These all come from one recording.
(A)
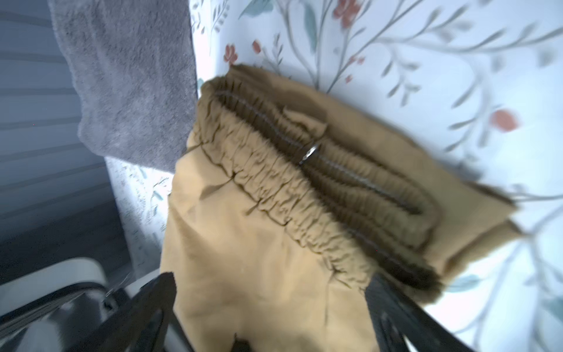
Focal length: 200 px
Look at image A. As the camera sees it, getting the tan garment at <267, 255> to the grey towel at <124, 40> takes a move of 15 cm to the left, 19 cm up and 5 cm forward.
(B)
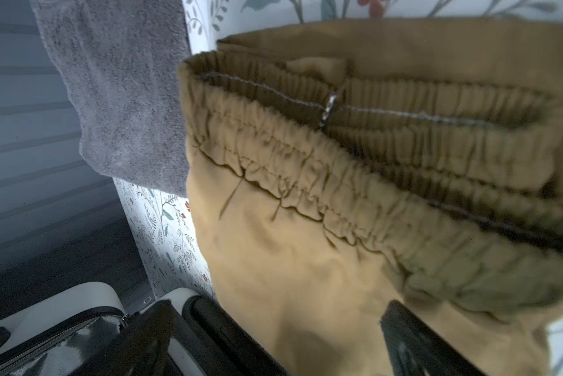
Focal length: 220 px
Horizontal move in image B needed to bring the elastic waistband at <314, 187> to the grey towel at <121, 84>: left.
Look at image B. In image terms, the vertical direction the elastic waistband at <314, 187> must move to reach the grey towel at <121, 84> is up.
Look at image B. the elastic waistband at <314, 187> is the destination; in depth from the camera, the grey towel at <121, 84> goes closer
